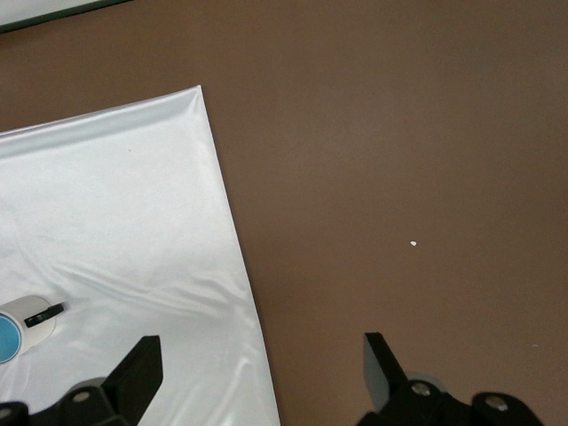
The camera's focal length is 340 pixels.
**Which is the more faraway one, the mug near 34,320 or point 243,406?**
point 243,406

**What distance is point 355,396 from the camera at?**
63.3cm

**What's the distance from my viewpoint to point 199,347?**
62.4cm

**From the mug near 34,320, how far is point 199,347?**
26.6cm

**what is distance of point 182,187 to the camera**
60.4cm

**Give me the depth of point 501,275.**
61.3cm

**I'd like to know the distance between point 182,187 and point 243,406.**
41.8cm

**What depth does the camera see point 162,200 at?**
60.6cm

